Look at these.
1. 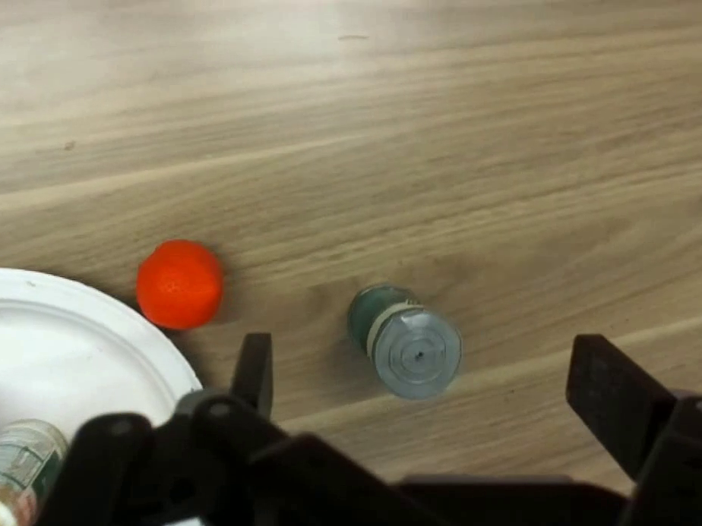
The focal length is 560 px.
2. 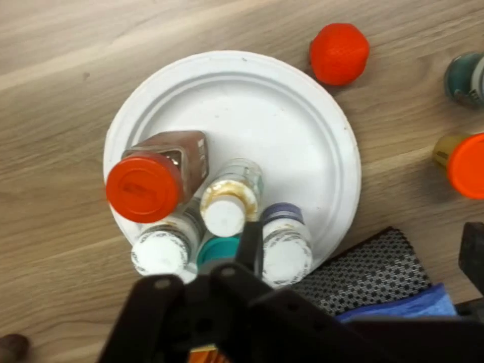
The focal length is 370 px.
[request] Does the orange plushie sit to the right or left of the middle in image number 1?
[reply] Left
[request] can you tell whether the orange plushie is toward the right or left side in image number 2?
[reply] Right
